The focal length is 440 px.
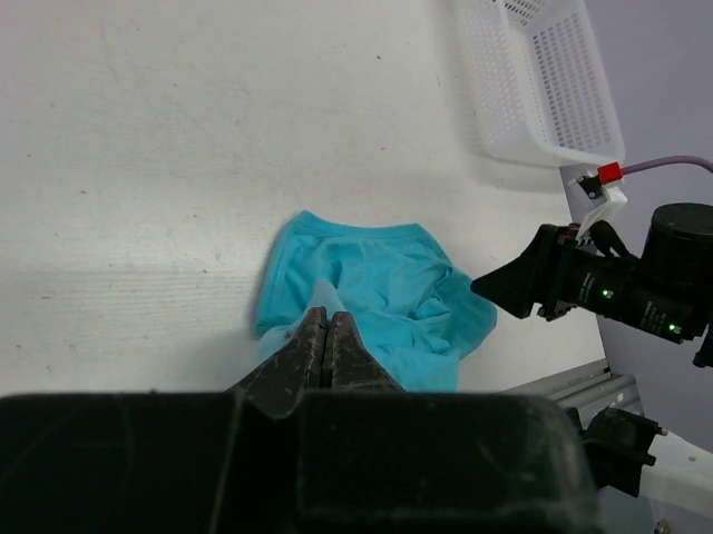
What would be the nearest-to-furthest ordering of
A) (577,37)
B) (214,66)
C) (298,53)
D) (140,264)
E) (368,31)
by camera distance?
(140,264)
(214,66)
(298,53)
(368,31)
(577,37)

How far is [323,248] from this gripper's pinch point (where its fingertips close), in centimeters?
32.0

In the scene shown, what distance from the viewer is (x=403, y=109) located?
0.610m

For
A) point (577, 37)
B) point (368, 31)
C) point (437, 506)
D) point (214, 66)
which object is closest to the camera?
point (437, 506)

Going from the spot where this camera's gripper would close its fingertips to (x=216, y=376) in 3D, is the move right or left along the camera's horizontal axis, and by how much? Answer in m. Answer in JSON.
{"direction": "left", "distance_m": 0.115}

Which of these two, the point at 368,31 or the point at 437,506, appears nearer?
the point at 437,506

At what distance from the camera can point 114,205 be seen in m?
0.385

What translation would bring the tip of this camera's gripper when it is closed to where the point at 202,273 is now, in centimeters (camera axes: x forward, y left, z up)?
(26.5, 13.3, 1.5)

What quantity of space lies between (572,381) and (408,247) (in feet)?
1.228

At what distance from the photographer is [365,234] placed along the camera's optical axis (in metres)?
0.518

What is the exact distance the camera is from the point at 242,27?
0.496 m

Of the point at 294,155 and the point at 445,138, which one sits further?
the point at 445,138

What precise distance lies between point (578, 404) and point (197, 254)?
0.611m

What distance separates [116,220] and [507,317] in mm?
514

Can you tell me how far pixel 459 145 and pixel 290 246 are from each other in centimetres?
34.8

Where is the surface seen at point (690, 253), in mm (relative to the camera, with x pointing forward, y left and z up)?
(348, -276, 15)

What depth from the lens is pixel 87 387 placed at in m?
0.347

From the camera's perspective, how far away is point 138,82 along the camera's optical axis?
41.9 centimetres

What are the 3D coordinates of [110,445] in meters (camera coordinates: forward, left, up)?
(0.032, 0.018, -0.013)

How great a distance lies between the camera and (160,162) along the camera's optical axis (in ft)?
1.362

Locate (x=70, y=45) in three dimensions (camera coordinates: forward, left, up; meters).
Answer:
(0.393, 0.252, 0.206)

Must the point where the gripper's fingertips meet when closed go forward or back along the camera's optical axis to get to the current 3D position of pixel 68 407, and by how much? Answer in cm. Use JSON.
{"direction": "back", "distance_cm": 11.5}

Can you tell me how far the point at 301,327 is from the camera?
12.6 centimetres

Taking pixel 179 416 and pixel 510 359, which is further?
pixel 510 359

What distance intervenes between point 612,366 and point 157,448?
914mm

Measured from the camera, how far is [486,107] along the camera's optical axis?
0.671 m

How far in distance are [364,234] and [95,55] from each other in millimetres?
321
